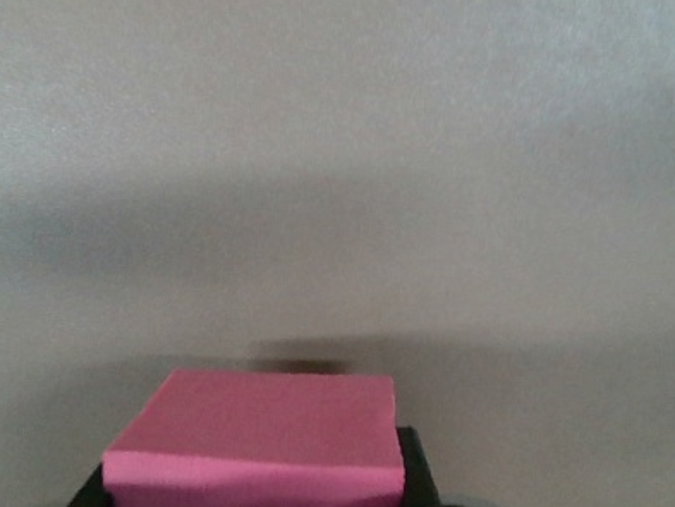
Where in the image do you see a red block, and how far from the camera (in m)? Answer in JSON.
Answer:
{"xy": [255, 494], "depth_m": 0.123}

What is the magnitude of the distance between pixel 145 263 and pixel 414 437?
0.326 ft

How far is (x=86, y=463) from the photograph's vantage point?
21.9cm

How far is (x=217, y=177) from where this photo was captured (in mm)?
198

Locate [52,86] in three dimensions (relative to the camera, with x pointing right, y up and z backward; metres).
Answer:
(-0.087, 0.051, -0.196)

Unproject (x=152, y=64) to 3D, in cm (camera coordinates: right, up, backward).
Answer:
(-5.5, 5.7, -19.3)

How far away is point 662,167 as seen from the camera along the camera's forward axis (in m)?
0.191

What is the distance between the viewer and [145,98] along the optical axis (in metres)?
0.195

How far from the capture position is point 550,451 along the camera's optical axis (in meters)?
0.209

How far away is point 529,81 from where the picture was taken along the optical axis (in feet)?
0.619

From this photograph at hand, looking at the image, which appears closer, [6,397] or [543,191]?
[543,191]

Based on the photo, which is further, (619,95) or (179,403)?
(619,95)

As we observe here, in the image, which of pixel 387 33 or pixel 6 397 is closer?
pixel 387 33

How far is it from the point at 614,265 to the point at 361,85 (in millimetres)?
91

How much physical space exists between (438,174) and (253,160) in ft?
0.180

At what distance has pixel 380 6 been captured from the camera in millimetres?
187

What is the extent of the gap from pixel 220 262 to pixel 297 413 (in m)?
0.069

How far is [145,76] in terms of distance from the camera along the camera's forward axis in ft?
0.637
